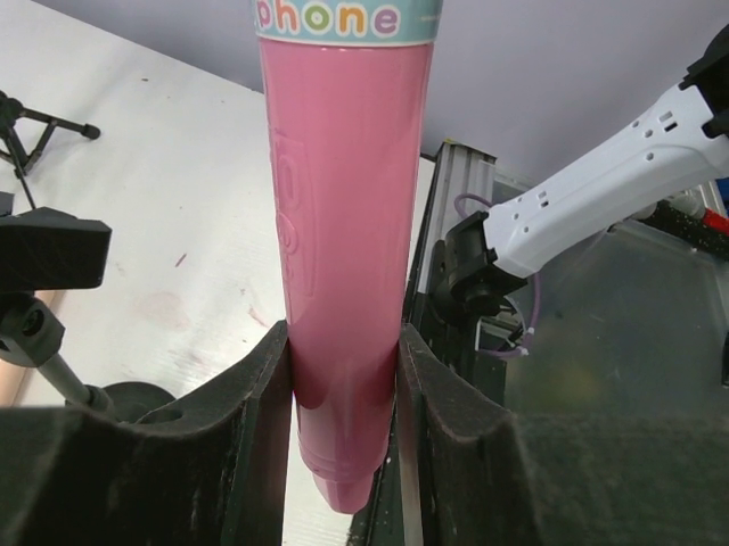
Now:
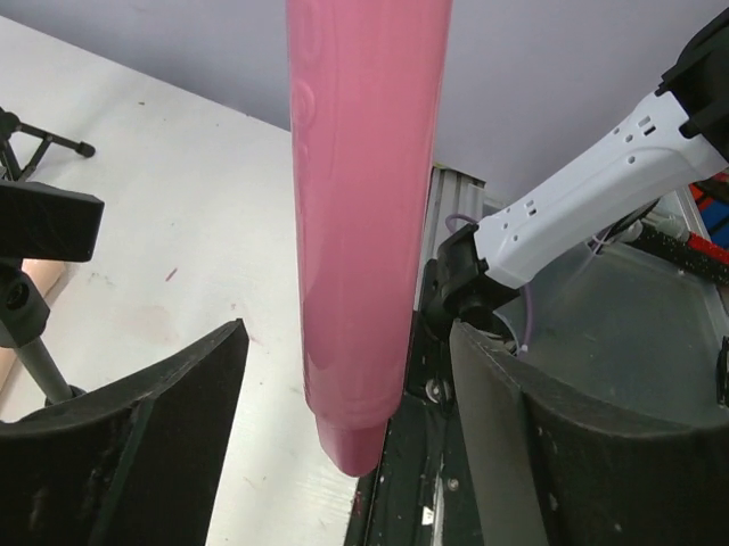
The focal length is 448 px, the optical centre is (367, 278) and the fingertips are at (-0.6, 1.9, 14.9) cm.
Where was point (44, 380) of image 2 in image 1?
[63, 385]
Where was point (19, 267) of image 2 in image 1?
[33, 294]
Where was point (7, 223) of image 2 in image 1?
[20, 259]
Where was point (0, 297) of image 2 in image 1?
[16, 326]
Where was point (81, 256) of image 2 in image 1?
[92, 283]
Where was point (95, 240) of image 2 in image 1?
[104, 266]
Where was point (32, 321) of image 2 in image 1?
[48, 342]
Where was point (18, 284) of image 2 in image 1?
[33, 312]
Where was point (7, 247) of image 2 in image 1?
[20, 282]
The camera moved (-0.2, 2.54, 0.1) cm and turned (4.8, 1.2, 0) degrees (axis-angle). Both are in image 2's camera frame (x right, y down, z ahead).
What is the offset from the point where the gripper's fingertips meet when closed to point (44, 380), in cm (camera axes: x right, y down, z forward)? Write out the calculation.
In image 1: (63, 385)
Lens distortion: small
Without the rotation = (63, 385) rotated by (-4.8, -1.2, 0) degrees = (41, 428)
Disparity in y = 428 - 380 = 48 px
Pixels from centre = 428 - 278 = 150 px
Depth = (focal length * move down - pixels from centre * move ahead) / disparity = (448 * 2.54 - 150 * 0.1) / 48 = (1137.92 - 15) / 48 = 1122.92 / 48 = 23.4 cm
Right of the camera ~ -17.1 cm
Down from the camera ~ 5.4 cm
Offset = (right, down, depth) - fingertips = (-17.1, 5.4, 23.4) - (-0.6, 1.9, 14.9) = (-16.5, 3.5, 8.5) cm
Between the fingers? no
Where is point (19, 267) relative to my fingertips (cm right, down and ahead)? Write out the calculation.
In image 1: (33, 294)
Lens distortion: small
Without the rotation = (33, 294) rotated by (-4.8, -1.2, 0) degrees = (16, 332)
Disparity in y = 332 - 267 = 65 px
Pixels from centre = 332 - 278 = 54 px
Depth = (focal length * move down - pixels from centre * move ahead) / disparity = (448 * 2.54 - 54 * 0.1) / 65 = (1137.92 - 5.4) / 65 = 1132.52 / 65 = 17.4 cm
Right of the camera ~ -13.7 cm
Down from the camera ~ -0.4 cm
Offset = (right, down, depth) - fingertips = (-13.7, -0.4, 17.4) - (-0.6, 1.9, 14.9) = (-13.1, -2.3, 2.5) cm
Between the fingers? no
